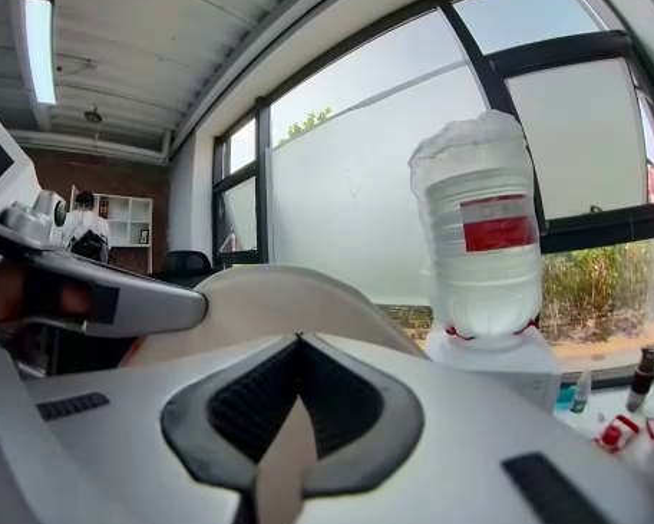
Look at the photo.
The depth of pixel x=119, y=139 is 1.93 m.
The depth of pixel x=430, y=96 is 0.92 m.
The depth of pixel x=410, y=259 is 1.13 m.
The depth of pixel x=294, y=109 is 1.50 m.
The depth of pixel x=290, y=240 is 1.65 m.
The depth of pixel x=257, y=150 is 1.69 m.
